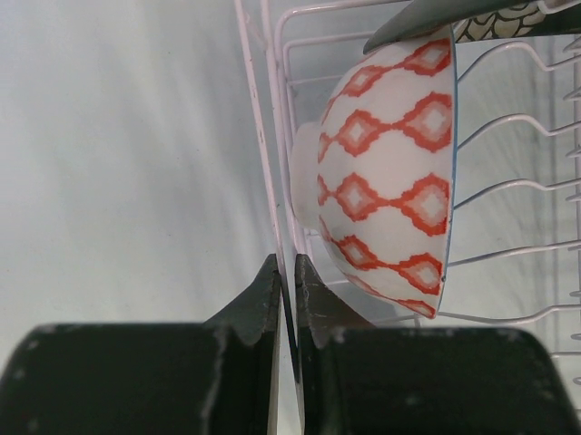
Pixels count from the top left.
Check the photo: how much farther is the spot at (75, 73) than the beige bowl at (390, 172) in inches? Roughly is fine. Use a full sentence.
Relative to the camera, the spot at (75, 73) is deeper than the beige bowl at (390, 172) by 4 in.
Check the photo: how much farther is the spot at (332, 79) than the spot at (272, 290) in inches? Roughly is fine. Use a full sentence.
Relative to the camera, the spot at (332, 79) is deeper than the spot at (272, 290) by 5 in.
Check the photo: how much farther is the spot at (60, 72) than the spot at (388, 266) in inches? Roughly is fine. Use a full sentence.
Relative to the camera, the spot at (60, 72) is deeper than the spot at (388, 266) by 4 in.
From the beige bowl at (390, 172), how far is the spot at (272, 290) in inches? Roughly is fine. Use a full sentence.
The 3D distance between the beige bowl at (390, 172) and the spot at (272, 290) comes to 2 in.
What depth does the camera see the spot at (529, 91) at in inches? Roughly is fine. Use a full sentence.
The distance from the camera to the spot at (529, 91) is 9 in.
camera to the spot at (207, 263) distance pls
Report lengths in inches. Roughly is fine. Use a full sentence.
From the viewpoint of this photo, the spot at (207, 263) is 9 in away.
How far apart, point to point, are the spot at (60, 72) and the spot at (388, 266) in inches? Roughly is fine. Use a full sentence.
The spot at (388, 266) lies at a distance from the spot at (60, 72) of about 9 in.
